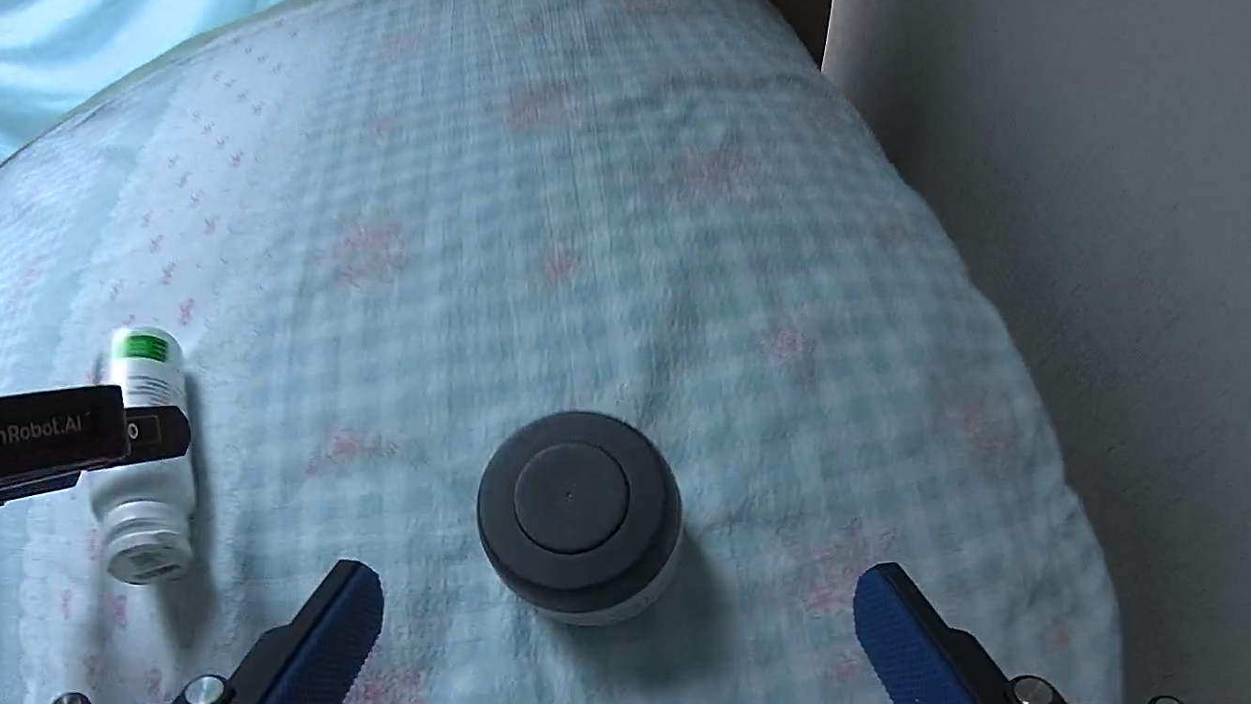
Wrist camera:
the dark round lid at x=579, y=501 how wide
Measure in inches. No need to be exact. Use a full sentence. The dark round lid at x=579, y=501 measures 2 inches across.
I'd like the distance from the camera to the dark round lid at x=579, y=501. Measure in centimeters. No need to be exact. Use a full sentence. Relative to the camera, the dark round lid at x=579, y=501 sits at a depth of 14 centimeters.
